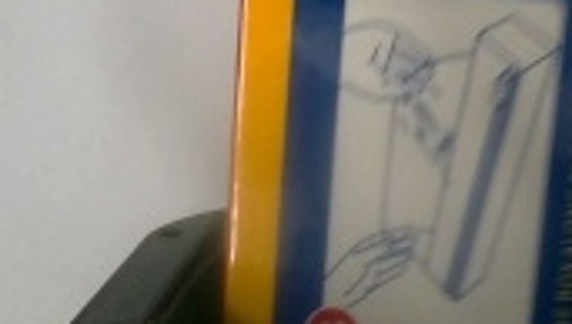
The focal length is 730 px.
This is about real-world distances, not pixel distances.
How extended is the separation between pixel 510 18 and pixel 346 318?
3.4 centimetres

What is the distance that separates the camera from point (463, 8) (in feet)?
0.230

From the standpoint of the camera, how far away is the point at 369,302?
72 millimetres

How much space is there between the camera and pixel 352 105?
7.2 cm

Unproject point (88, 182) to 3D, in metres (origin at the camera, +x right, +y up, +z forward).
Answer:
(-0.036, -0.004, 0.142)

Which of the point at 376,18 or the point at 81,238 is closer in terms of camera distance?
the point at 376,18

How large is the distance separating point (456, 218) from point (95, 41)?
3.56 inches

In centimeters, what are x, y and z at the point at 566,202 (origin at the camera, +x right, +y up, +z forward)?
(2.8, -0.4, 7.0)

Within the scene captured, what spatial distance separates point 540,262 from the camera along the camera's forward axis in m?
0.070

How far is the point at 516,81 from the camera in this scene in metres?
0.070

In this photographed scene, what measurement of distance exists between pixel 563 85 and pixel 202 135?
82 millimetres

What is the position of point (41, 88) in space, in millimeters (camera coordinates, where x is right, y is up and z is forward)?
(-44, 13, 142)

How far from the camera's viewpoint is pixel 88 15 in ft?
0.460

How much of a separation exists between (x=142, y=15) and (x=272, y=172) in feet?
0.248

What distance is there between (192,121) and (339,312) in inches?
2.91

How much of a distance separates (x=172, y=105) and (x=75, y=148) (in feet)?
0.066

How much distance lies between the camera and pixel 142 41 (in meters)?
0.140

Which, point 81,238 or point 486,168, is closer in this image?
point 486,168

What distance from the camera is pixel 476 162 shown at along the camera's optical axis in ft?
0.231

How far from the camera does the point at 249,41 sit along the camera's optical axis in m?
0.074
